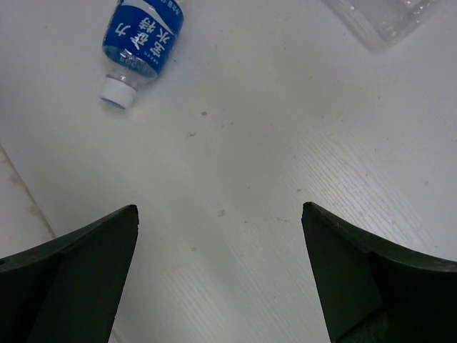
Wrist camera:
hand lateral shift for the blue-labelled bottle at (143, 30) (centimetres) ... left 7.3
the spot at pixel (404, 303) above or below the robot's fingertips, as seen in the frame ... below
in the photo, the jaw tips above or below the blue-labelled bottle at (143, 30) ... below
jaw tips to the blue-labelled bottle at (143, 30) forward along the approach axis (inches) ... 7.3
